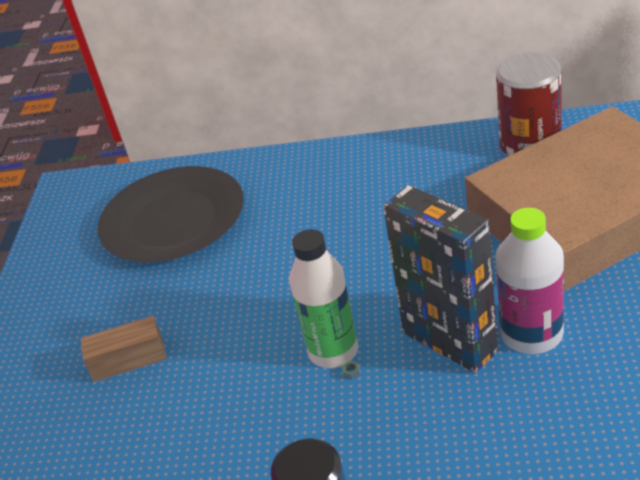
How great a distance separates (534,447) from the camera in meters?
0.839

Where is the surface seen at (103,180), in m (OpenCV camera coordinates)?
(-0.287, -0.079, 1.265)

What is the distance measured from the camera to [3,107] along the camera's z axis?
2826mm

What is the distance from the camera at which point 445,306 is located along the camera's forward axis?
0.881 metres

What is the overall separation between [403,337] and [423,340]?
1.00 inches

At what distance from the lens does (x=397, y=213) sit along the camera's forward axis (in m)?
0.850

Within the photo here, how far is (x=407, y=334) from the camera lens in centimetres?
96.2

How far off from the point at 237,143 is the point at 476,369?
88.9cm

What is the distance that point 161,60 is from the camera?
158.7 cm

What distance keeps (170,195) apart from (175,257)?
0.138 m

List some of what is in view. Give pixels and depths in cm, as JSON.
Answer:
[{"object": "plate", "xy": [170, 214], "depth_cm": 117.7}]

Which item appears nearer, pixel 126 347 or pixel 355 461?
pixel 355 461

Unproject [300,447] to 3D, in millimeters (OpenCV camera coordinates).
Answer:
(-15, 155, 713)

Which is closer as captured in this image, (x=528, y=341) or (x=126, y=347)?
(x=528, y=341)

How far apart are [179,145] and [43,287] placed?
0.628m

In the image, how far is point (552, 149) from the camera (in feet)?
3.504

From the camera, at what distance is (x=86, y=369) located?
100.3 centimetres
